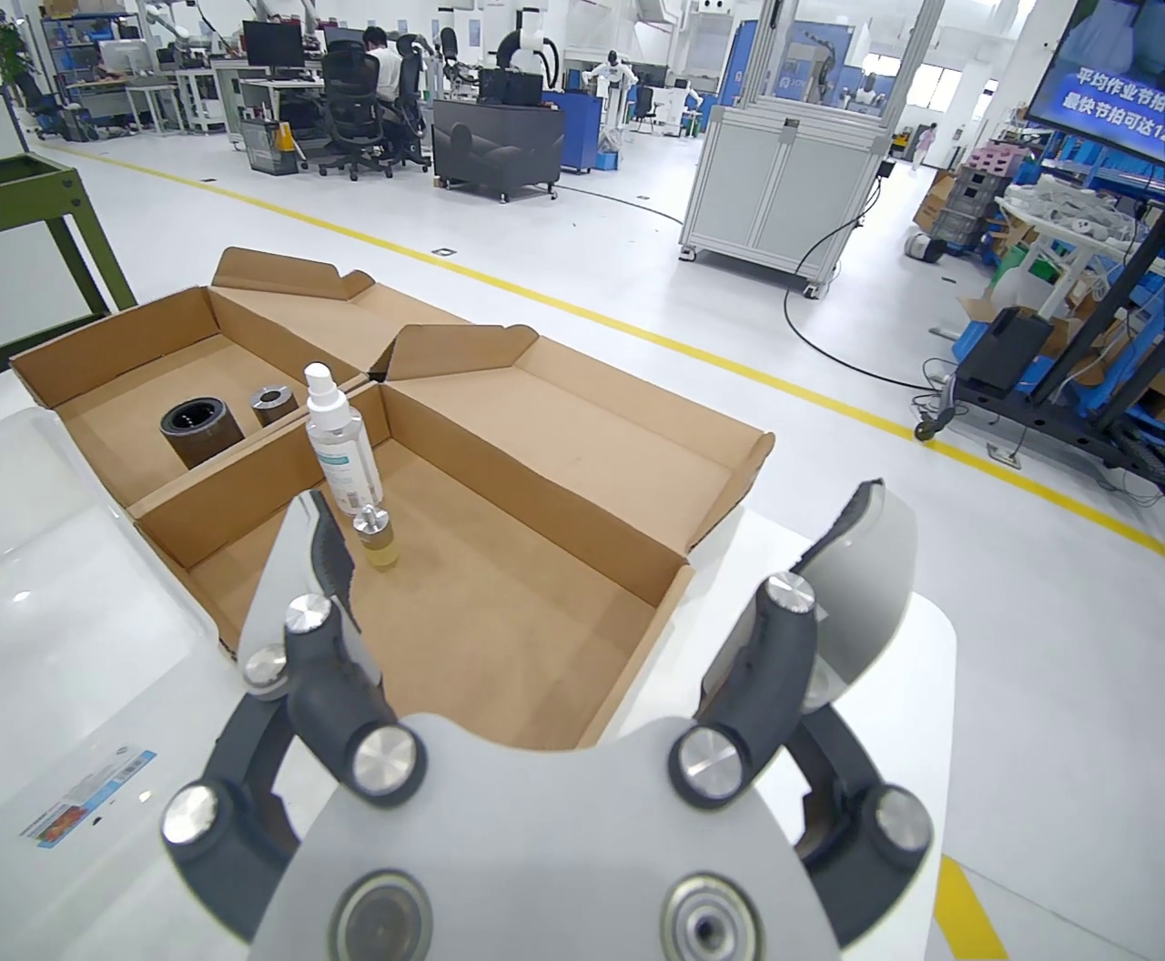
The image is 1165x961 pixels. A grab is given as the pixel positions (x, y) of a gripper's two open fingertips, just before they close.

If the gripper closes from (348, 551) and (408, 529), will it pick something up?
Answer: Yes

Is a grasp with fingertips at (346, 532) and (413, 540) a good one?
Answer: Yes

